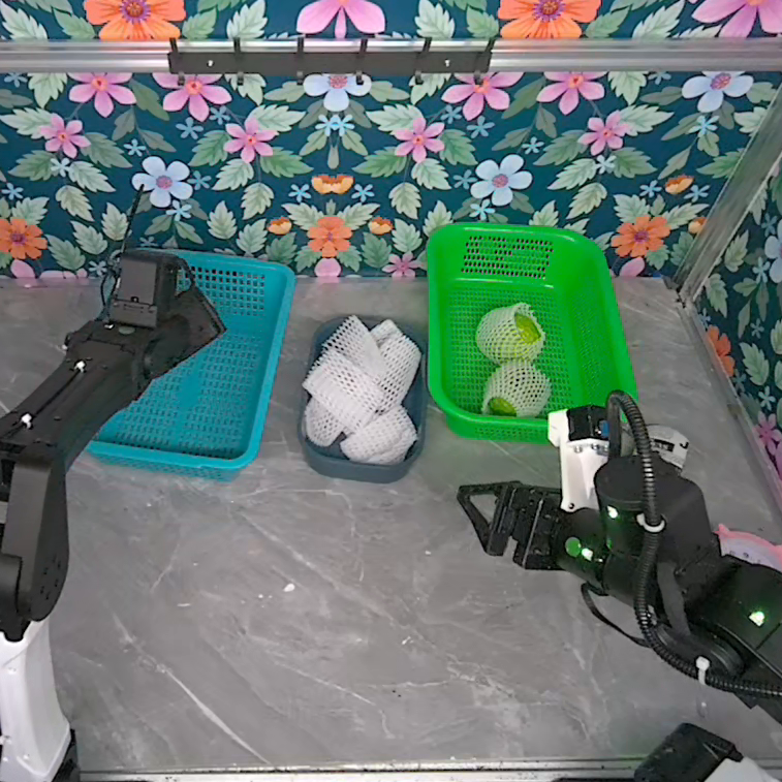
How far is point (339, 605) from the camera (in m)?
0.90
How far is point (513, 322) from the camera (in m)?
1.06
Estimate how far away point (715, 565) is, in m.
0.55
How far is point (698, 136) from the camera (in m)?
1.06
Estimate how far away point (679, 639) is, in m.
0.52
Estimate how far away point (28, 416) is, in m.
0.58
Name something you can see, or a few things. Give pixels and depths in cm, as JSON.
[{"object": "black hook rail", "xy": [239, 61], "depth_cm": 93.2}, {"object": "grey foam net tray", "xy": [414, 402], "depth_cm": 105.4}, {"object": "white foam net back", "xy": [357, 385], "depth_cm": 103.5}]
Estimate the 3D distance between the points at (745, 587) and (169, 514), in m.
0.65
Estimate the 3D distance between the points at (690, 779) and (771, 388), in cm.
63.2
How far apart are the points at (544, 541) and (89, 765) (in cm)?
53.1
